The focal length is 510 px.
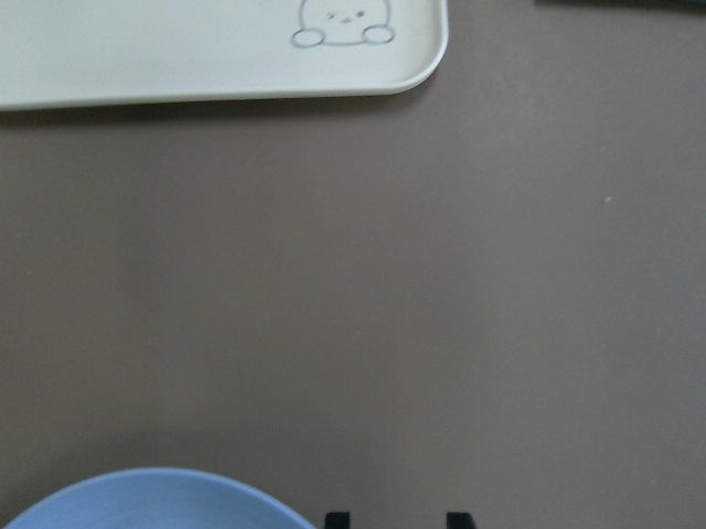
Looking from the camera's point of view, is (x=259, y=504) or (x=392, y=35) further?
(x=392, y=35)

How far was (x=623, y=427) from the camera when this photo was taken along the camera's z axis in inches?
9.92

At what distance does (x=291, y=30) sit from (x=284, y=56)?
1.8 cm

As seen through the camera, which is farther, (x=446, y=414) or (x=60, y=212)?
(x=60, y=212)

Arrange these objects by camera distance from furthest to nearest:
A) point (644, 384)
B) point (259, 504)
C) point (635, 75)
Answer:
point (635, 75)
point (644, 384)
point (259, 504)

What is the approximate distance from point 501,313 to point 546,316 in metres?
0.023

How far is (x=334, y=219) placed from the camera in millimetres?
281

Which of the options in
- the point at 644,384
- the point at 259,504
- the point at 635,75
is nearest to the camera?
the point at 259,504

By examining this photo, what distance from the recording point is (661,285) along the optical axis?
26.3cm

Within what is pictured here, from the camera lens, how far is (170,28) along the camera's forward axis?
1.000 feet

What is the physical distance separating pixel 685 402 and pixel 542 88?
18.1cm

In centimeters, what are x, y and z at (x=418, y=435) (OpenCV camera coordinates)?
(3.2, 8.8, 25.8)

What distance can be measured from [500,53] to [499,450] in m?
0.217

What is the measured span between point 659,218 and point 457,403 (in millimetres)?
145

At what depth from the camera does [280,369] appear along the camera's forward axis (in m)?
0.268

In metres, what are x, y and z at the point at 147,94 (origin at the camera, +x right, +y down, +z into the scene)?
(-0.118, -0.096, 0.290)

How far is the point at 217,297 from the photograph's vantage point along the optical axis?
27.7cm

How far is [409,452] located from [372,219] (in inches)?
4.82

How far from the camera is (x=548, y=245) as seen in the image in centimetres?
27.0

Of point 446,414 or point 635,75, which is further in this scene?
point 635,75

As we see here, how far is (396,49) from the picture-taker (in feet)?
0.964

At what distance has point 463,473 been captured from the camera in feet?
0.831

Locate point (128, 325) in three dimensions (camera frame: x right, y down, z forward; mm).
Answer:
(-123, 34, 277)
